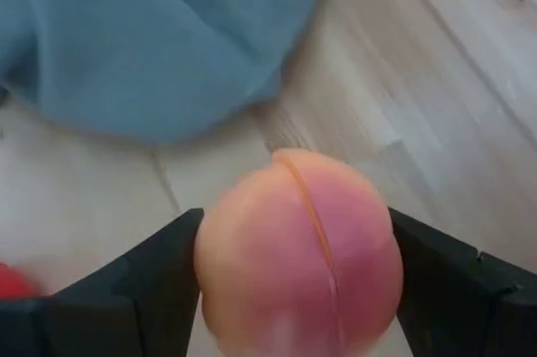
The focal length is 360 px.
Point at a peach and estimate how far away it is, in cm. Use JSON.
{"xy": [299, 256], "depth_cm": 7.1}
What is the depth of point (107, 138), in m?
0.16
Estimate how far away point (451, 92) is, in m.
0.12
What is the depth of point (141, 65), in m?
0.12
